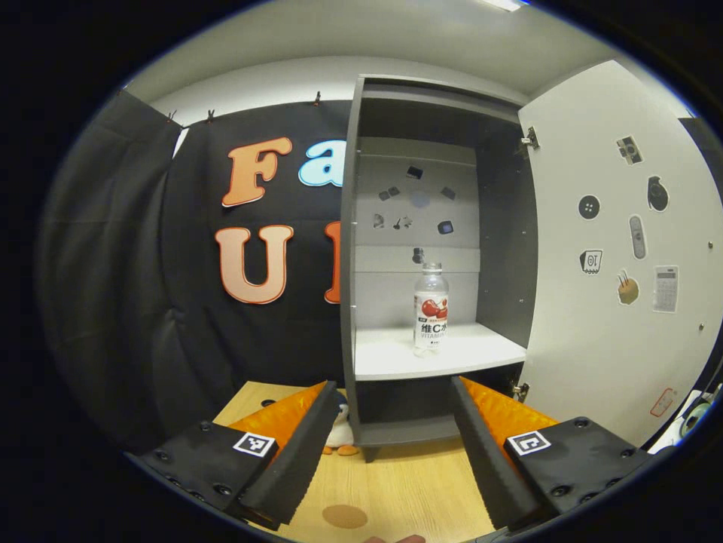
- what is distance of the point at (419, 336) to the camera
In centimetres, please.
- 42.6 cm
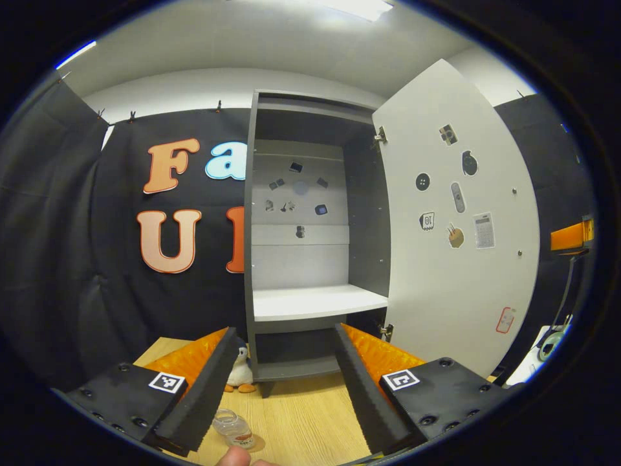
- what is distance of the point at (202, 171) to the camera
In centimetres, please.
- 80.7 cm
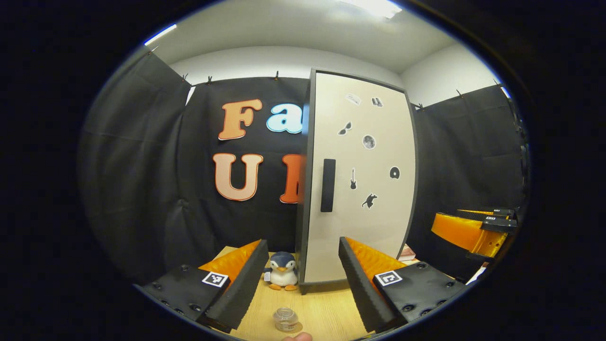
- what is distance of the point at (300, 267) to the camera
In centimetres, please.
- 38.3 cm
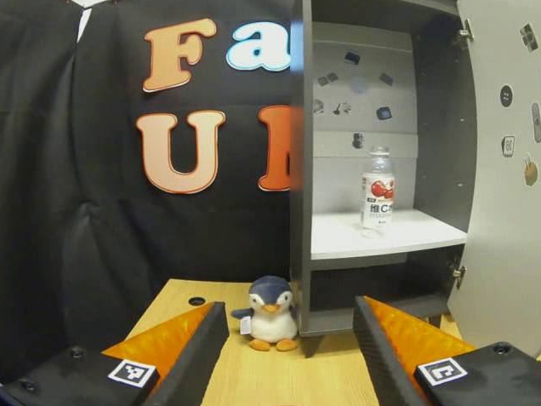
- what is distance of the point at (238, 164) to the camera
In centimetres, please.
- 86.6 cm
